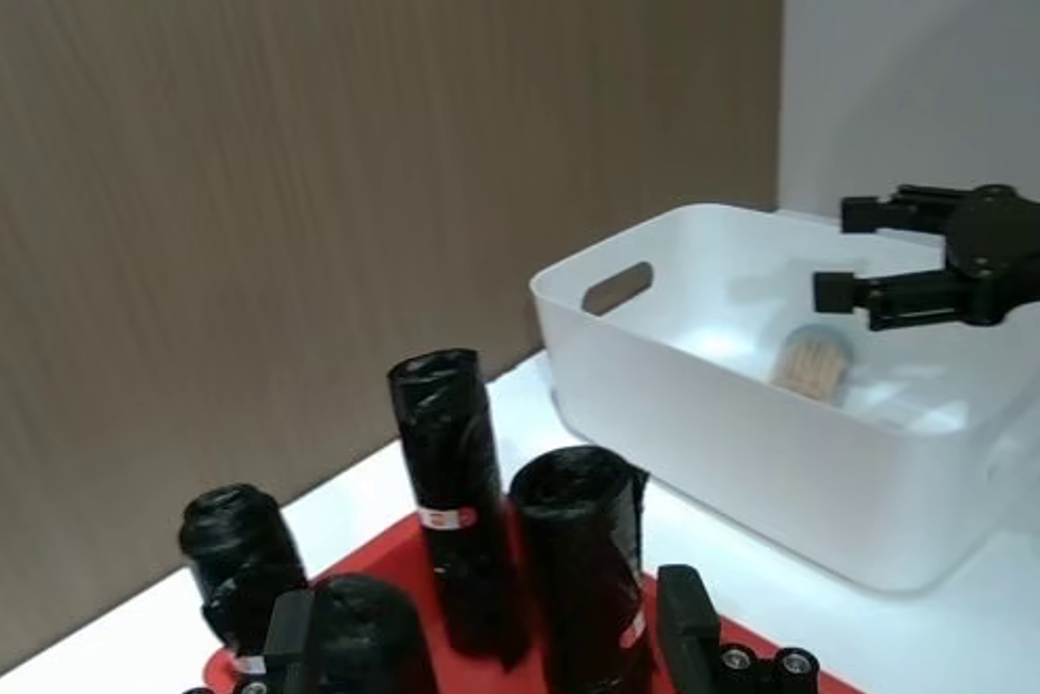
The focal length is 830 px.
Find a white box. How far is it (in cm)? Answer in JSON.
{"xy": [881, 483], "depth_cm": 39.7}
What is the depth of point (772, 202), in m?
0.91
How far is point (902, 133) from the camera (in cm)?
78.4
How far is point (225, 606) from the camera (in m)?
0.32
